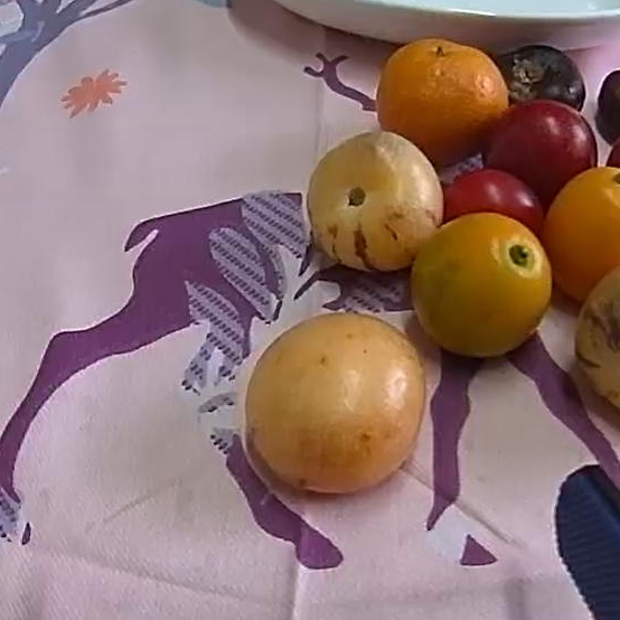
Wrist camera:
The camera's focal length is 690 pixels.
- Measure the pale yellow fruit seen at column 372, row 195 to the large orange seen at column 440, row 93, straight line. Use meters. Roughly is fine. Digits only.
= 0.05
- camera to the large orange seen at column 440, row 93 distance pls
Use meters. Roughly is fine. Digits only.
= 0.22
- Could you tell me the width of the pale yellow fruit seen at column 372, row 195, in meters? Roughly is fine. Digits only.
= 0.04
